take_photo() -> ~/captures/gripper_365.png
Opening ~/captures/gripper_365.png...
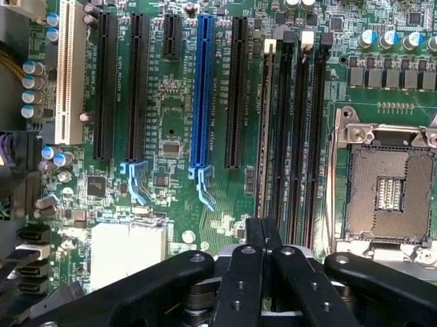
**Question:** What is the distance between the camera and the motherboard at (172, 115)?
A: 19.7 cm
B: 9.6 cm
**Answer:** A

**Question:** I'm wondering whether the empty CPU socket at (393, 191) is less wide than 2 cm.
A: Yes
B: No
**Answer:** B

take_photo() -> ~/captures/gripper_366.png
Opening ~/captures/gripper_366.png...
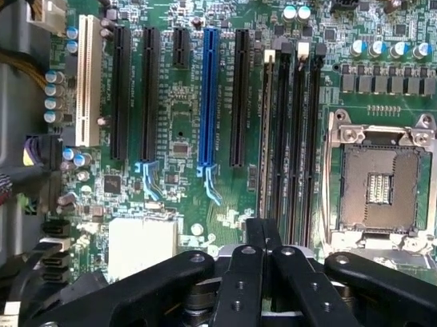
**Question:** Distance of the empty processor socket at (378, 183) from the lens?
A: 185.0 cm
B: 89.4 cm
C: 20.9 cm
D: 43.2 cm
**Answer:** C

